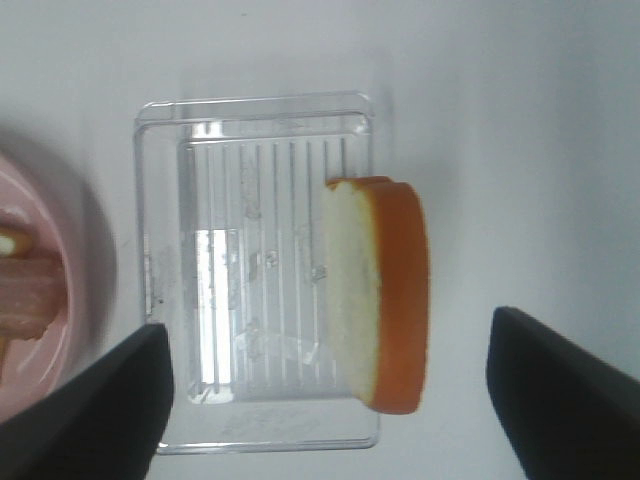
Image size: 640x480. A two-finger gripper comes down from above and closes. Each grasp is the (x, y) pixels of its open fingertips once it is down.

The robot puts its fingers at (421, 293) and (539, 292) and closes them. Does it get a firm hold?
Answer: No

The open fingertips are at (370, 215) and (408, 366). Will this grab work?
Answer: No

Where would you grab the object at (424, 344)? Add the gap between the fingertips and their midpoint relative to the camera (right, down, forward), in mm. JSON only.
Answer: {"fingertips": [[333, 291], [444, 291]], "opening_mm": 50, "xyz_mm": [31, 31, 225]}

